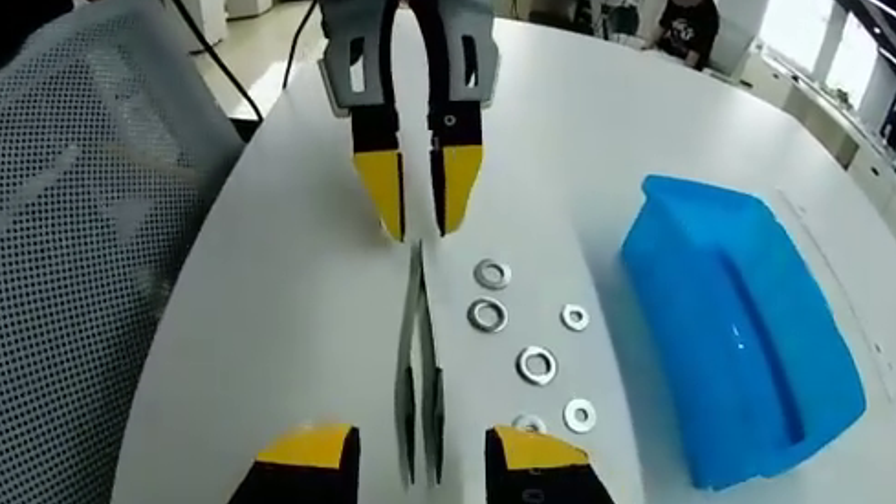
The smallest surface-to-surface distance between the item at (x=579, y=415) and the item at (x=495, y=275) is 6.7 cm.
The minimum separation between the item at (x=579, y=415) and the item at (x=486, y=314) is 4.7 cm.
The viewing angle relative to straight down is 43°.
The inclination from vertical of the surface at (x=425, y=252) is 90°.
